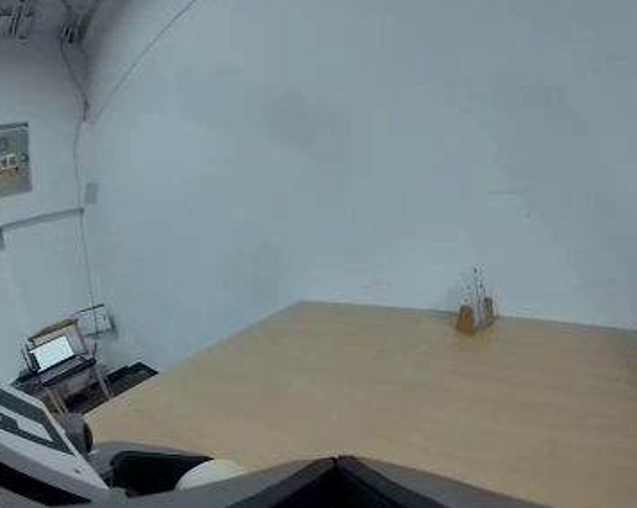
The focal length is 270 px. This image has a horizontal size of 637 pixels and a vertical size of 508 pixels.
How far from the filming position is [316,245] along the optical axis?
32.75 inches

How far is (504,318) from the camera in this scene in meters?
0.553

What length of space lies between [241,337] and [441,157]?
25.75 inches

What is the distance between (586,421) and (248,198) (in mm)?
1016

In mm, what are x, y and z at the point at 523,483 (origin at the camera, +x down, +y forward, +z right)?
(210, 153, 201)

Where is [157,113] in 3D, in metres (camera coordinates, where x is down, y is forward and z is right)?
(-0.679, 1.165, -0.729)

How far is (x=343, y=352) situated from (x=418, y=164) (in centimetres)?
47.8

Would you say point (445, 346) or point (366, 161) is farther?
point (366, 161)

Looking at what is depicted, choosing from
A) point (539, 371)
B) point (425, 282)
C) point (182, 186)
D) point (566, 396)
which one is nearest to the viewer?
point (566, 396)

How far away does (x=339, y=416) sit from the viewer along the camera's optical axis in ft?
1.030

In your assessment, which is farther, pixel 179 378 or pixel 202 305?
pixel 202 305

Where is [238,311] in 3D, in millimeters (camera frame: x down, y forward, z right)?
(223, 1079, -333)

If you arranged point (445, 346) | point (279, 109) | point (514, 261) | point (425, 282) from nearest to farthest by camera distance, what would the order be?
point (445, 346) < point (514, 261) < point (425, 282) < point (279, 109)

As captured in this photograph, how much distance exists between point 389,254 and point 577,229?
18.04 inches

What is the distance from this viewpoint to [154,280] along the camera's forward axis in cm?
141.5

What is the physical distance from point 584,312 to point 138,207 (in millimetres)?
1865

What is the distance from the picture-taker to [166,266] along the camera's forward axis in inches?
51.66

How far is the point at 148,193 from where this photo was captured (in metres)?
1.290

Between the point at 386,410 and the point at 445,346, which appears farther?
the point at 445,346

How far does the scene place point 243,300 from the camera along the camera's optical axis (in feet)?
3.440

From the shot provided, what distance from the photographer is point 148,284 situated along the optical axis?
1.460m

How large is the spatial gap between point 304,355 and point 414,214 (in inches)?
17.14

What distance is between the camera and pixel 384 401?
328 millimetres
